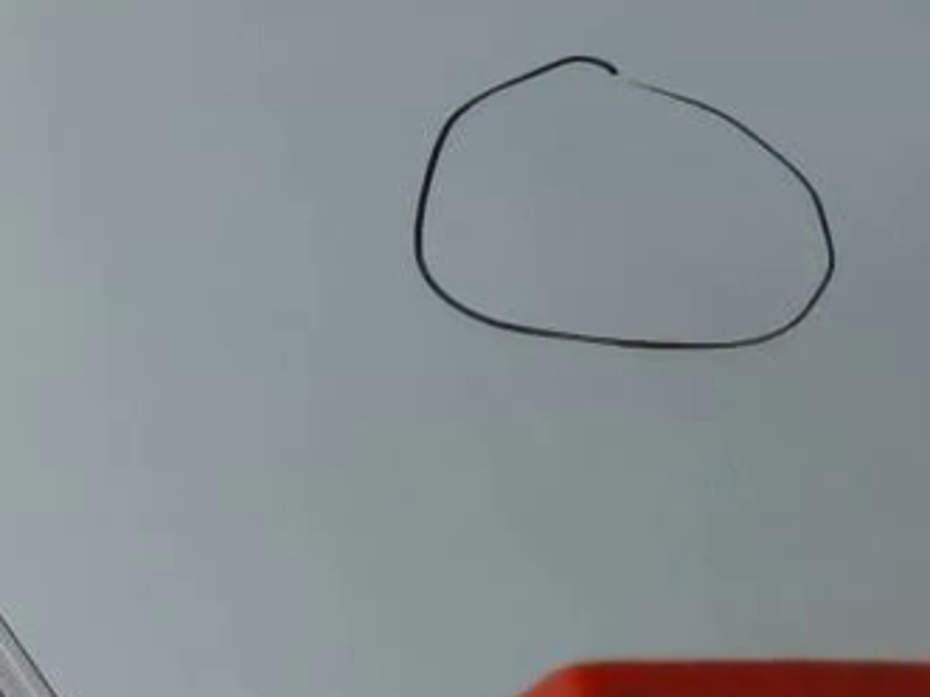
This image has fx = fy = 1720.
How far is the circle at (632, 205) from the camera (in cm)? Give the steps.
True size ≈ 10.6 cm
Edges: (424, 176), (830, 234)
Apparent size = √((830 - 424)² + (234 - 176)²) = 410 px
Depth = focal length · true size / apparent size = 1720 · 10.6 / 410 = 44.5 cm
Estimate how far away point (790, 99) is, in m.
0.470
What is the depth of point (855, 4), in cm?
48.5
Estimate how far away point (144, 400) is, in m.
0.430
